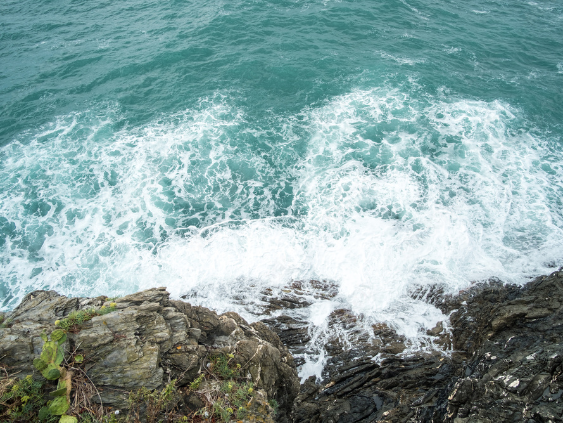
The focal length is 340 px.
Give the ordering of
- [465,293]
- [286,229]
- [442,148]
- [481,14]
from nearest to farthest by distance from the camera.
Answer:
[465,293] < [286,229] < [442,148] < [481,14]

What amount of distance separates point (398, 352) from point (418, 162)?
14.2 meters

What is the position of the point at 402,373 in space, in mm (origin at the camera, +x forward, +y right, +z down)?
(13419, 4779, 6374)

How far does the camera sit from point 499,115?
27067 millimetres

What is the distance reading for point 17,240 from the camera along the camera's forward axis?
21200 millimetres

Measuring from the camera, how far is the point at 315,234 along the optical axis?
67.8ft

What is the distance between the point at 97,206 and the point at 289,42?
23.7 m

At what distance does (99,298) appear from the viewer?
13.3 meters

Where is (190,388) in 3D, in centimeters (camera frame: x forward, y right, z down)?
(1007, -266, 519)

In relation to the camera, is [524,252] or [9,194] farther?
[9,194]

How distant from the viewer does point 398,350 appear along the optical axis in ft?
49.1

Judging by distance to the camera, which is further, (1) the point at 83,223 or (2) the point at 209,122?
(2) the point at 209,122

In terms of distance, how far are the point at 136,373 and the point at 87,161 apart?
2003 centimetres

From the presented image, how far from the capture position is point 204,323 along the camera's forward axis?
12722 millimetres

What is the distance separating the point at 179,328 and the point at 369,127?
834 inches

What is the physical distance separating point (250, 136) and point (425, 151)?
13109mm

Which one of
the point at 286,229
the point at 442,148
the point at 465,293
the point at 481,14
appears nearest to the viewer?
the point at 465,293

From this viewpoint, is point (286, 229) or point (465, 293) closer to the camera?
point (465, 293)

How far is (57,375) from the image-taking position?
29.3 feet

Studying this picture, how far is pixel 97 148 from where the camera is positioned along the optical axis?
25.9 metres

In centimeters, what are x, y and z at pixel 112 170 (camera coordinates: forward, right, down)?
(2448, -1203, -289)

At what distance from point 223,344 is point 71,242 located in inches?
562

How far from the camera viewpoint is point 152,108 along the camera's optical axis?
93.9 feet
